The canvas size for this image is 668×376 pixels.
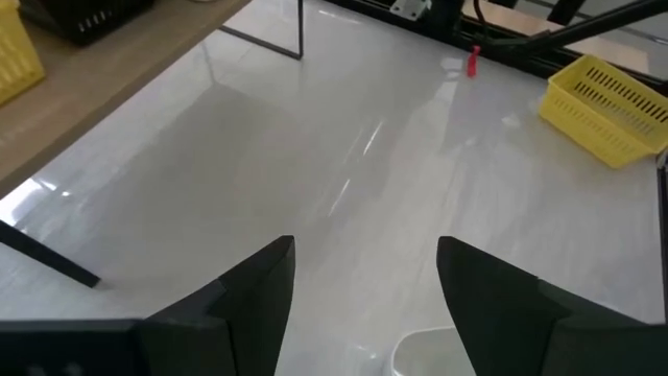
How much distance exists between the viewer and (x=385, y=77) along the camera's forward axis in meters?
0.519

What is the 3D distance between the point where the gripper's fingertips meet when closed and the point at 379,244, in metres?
0.270

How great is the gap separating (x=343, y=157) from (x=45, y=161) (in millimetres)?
293

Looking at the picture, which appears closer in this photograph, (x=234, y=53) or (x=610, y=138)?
(x=610, y=138)

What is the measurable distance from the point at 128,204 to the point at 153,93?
0.583 ft

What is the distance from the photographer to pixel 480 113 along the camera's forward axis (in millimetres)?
493

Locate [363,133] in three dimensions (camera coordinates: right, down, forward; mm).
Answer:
(36, -79, 456)

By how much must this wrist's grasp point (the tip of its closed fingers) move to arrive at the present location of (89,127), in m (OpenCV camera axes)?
(-0.199, -0.067, 0.145)

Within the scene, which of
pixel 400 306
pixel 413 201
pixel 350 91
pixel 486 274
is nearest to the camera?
pixel 486 274

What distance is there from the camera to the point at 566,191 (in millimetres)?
429

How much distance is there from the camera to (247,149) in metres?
0.430

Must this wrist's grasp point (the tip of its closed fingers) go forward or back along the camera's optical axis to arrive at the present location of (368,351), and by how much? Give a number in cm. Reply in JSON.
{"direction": "forward", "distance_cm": 20.8}

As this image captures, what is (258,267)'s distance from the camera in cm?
8.1

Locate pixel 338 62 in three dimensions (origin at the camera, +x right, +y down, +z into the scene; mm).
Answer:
(3, -203, 530)

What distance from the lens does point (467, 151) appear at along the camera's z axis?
17.81 inches

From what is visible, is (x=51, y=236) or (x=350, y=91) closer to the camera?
(x=51, y=236)

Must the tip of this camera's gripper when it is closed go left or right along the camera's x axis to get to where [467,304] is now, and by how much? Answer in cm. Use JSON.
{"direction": "right", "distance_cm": 2.3}

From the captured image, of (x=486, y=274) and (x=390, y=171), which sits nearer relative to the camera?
(x=486, y=274)

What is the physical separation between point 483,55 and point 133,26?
1.669ft

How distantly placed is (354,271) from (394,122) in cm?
22.1

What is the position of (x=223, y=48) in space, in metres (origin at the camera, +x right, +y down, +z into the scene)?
(-0.178, -0.225, 0.529)

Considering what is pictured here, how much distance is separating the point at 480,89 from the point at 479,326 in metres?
0.516

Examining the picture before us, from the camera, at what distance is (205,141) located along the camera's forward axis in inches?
17.04

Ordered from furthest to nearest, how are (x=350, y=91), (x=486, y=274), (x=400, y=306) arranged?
1. (x=350, y=91)
2. (x=400, y=306)
3. (x=486, y=274)

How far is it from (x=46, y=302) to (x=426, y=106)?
19.74 inches

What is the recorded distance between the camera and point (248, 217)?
381 mm

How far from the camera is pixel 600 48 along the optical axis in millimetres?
598
